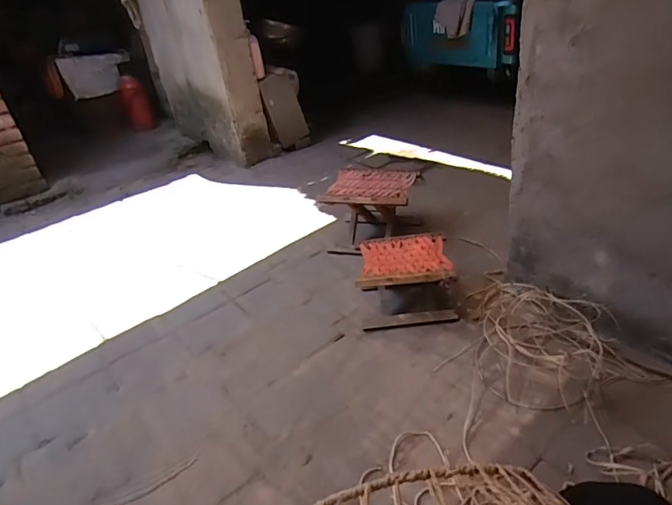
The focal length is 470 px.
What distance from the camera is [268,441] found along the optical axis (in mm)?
1150

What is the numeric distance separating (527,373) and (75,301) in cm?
156.0

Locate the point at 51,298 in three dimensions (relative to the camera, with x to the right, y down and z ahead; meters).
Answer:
(-1.052, 0.172, 1.836)

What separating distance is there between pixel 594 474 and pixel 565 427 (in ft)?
0.421

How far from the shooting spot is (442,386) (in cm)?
121.0

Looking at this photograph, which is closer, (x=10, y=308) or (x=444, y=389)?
(x=444, y=389)

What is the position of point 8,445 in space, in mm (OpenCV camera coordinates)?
(-818, 483, 1246)

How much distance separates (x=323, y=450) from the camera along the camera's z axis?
1.081m

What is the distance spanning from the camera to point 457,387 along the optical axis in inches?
47.25

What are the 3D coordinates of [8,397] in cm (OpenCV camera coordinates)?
(-90.4, 40.3, 137.8)

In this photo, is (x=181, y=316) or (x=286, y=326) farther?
(x=181, y=316)

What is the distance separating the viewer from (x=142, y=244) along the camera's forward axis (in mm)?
2137

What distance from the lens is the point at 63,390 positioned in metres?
1.387

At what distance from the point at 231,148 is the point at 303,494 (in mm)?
2146

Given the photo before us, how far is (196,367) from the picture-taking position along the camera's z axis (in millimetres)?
1398

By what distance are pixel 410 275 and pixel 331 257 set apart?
1.688ft

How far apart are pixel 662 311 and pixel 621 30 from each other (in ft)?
2.245

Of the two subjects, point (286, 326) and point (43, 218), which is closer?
point (286, 326)

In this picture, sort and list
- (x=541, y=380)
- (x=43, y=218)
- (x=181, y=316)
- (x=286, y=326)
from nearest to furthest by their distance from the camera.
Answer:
(x=541, y=380), (x=286, y=326), (x=181, y=316), (x=43, y=218)

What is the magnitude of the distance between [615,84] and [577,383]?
2.240 feet

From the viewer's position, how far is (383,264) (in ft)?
4.532

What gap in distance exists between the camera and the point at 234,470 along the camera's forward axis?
1.091 metres

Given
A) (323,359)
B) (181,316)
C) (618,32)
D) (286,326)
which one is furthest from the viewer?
(181,316)
